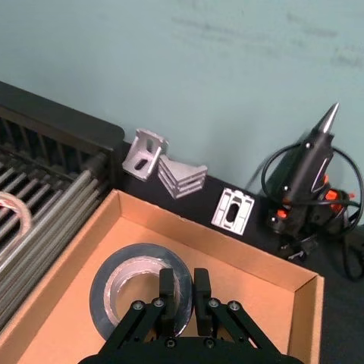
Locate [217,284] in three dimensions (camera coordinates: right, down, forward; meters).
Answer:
(0.032, 0.094, 0.275)

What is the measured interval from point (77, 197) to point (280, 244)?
0.21m

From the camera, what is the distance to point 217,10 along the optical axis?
25.3cm

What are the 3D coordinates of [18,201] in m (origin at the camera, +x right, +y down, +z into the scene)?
(-0.155, 0.018, 0.278)

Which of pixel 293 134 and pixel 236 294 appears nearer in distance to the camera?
pixel 236 294

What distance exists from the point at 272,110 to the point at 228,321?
8.25 inches

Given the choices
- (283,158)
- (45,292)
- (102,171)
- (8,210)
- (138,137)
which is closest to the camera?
(45,292)

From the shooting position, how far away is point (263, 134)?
1.024ft

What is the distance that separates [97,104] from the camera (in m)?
0.39

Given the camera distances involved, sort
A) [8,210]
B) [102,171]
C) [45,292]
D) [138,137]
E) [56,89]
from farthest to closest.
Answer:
[56,89], [138,137], [8,210], [102,171], [45,292]

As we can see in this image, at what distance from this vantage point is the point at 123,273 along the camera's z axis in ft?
0.62

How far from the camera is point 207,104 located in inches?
12.44

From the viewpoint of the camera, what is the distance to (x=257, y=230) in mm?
322

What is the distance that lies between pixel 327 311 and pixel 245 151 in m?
0.18

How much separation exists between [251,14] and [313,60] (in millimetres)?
63

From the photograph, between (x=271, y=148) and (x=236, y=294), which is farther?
(x=271, y=148)

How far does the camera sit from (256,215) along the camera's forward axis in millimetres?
336

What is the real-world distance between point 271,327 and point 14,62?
443mm

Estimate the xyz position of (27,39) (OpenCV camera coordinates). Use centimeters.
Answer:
(-19.0, -17.6, 36.2)

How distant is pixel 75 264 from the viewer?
25.4cm

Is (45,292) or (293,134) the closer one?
(45,292)

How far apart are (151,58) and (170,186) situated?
0.14m

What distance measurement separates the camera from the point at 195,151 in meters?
0.37
